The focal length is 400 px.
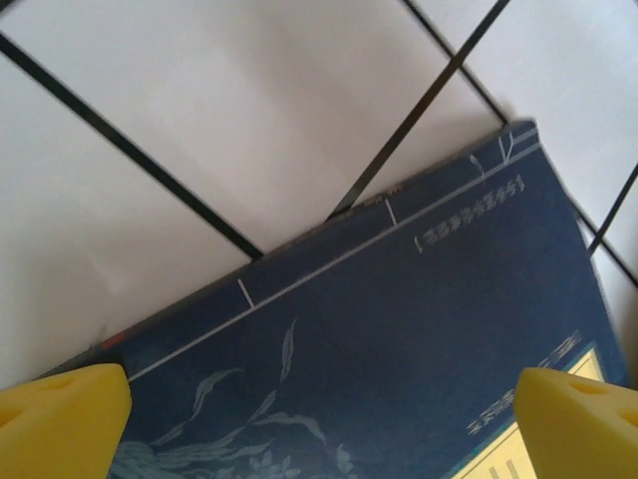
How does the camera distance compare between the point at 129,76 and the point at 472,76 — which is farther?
the point at 472,76

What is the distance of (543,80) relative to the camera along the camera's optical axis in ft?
0.515

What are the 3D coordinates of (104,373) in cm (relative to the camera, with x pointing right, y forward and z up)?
(-4.7, 8.6, -2.9)

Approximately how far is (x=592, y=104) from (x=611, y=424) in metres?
0.151

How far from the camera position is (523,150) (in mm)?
136

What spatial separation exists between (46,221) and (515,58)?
6.63 inches

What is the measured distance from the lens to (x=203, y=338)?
10.0cm

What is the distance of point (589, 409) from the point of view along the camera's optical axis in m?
0.071

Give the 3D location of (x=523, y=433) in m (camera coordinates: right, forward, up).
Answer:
(0.049, 0.092, -0.045)

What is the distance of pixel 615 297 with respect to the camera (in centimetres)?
17.2

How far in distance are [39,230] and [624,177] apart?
0.222 meters

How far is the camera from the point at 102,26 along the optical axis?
102 mm

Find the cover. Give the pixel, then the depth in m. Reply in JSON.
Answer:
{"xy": [399, 340], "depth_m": 0.118}

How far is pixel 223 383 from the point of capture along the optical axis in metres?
0.102

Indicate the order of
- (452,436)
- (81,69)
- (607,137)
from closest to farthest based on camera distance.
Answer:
1. (81,69)
2. (452,436)
3. (607,137)

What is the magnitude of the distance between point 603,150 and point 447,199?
0.098m

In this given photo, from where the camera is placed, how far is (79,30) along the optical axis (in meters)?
0.101

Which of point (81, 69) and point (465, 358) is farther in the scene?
point (465, 358)
